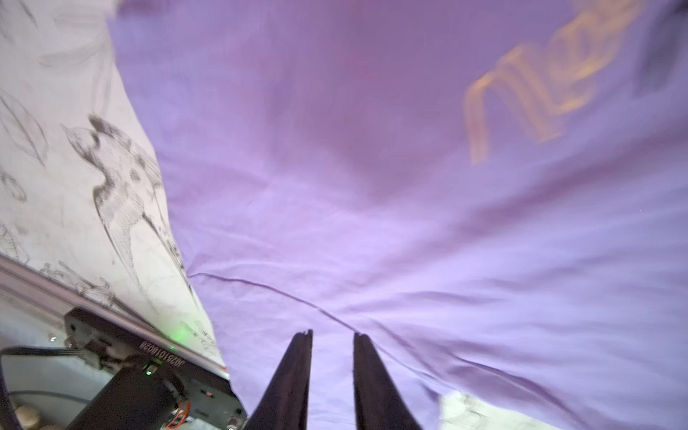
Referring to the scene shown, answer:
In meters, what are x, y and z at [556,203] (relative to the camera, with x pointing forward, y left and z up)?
(0.114, -0.106, 0.003)

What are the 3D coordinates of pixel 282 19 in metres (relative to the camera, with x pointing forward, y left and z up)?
(0.108, 0.022, 0.080)

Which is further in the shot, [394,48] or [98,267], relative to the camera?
[98,267]

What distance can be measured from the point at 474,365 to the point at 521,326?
43mm

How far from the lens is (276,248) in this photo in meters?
0.16

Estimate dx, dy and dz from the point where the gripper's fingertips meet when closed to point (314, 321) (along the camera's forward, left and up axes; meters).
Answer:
(0.085, 0.014, -0.027)

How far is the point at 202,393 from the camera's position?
232mm

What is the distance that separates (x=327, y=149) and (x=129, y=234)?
0.17m

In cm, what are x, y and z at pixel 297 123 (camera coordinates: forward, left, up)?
(12.4, 1.8, 4.2)

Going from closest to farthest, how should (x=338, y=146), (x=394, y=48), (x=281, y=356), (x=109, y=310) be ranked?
(x=394, y=48) < (x=338, y=146) < (x=281, y=356) < (x=109, y=310)

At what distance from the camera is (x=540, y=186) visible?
113 mm

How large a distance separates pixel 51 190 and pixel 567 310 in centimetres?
35.2

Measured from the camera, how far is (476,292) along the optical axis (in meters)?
0.14

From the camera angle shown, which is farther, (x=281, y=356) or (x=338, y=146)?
(x=281, y=356)

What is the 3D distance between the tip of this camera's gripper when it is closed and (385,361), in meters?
0.02

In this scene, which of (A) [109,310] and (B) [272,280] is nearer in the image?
(B) [272,280]

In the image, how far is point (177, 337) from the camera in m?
0.23

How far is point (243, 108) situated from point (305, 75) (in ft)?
0.12

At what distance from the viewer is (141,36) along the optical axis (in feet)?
0.40

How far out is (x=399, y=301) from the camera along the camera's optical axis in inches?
6.14

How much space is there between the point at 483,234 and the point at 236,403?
262 millimetres

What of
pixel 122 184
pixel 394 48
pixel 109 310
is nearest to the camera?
pixel 394 48

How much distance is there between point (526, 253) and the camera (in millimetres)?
126

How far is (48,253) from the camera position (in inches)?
8.36

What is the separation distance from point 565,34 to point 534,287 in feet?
0.37

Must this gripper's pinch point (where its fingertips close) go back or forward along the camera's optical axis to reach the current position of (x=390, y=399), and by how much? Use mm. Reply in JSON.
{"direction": "back", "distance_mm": 33}

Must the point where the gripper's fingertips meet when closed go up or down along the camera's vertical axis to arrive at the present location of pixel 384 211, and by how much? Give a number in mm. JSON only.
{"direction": "up", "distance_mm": 50}
